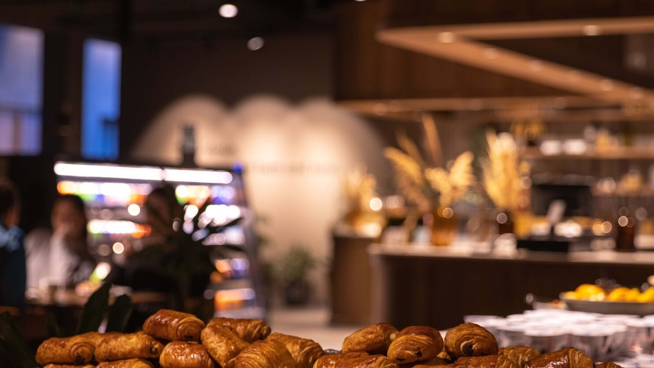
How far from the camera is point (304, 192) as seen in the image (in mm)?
13852

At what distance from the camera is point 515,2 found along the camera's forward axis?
199 inches

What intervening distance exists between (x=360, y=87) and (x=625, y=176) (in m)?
4.28

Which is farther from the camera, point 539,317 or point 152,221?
point 152,221

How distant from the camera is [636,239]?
875cm

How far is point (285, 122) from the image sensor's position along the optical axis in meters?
14.0

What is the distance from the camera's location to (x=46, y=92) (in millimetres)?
12641

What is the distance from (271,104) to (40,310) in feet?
27.0

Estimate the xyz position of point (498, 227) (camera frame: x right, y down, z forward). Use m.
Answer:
(1.21, 0.31, 7.05)

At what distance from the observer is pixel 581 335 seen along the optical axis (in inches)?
104

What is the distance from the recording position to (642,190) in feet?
38.0

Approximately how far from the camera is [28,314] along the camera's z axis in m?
5.29

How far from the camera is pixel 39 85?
1370 centimetres

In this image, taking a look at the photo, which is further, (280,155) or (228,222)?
(280,155)

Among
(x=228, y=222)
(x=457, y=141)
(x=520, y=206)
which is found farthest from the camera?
(x=457, y=141)

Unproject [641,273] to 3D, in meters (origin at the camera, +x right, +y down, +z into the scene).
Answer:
(1.95, 0.55, 6.22)

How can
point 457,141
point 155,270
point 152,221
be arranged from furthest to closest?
point 457,141
point 155,270
point 152,221

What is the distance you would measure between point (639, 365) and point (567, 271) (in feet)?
12.7

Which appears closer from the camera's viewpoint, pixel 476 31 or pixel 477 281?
pixel 476 31

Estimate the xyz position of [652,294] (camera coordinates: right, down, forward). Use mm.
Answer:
(1182, 400, 3634)

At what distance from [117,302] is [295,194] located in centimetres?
1081

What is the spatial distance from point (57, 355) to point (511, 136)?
10559 mm

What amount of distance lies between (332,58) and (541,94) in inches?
212
